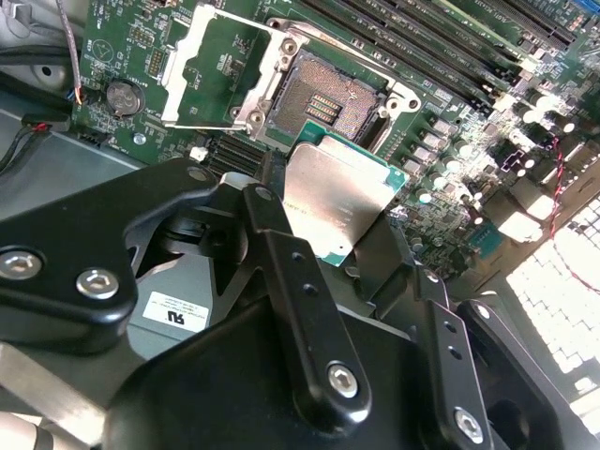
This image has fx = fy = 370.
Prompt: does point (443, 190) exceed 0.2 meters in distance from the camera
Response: yes

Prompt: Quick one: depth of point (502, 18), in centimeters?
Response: around 19.8 centimeters

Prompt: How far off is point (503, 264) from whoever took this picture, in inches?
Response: around 10.3 inches

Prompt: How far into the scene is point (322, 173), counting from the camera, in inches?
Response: around 5.5 inches

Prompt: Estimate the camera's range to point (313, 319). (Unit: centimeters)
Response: around 7.1 centimeters

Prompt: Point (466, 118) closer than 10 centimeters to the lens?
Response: no

